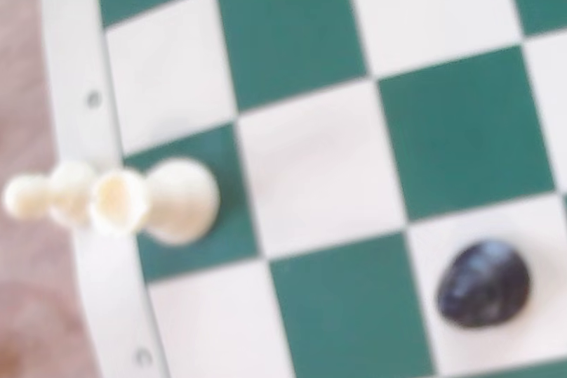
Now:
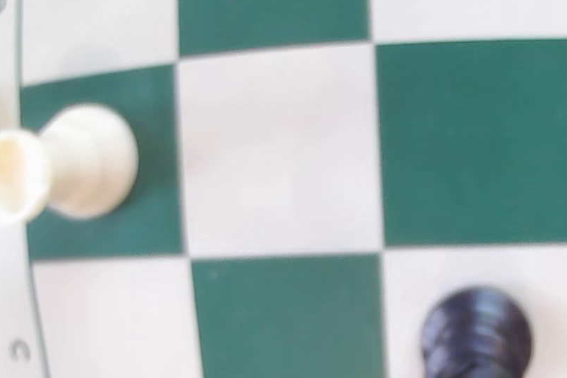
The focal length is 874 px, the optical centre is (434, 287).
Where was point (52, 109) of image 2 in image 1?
[147, 166]
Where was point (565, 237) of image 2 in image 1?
[540, 190]
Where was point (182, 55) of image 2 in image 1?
[239, 113]
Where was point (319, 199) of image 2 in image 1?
[355, 197]
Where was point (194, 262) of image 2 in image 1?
[270, 261]
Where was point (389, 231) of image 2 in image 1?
[409, 211]
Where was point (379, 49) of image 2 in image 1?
[379, 83]
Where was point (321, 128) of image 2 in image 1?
[347, 145]
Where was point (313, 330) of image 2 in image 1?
[365, 297]
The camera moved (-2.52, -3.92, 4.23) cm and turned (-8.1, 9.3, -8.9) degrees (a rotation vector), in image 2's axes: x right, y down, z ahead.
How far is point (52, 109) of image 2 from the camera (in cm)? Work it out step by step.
In image 1: (147, 166)
Lens distortion: too large to triangulate
Estimated depth ≈ 15.2 cm
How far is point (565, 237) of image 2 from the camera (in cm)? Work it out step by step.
In image 1: (540, 190)
Lens distortion: small
Without the rotation = (540, 190) rotated by (8.1, -9.3, 8.9) degrees = (422, 71)
Parallax in y = 71 - 237 = -166 px
Pixels from centre = 71 - 287 = -216 px
Depth = (focal length · move down - pixels from centre · move ahead) / parallax = (874 · (-3.92) - (-216) · 4.23) / (-166) = (-3426.08 - (-913.68)) / (-166) = -2512.4 / (-166) = 15.1 cm
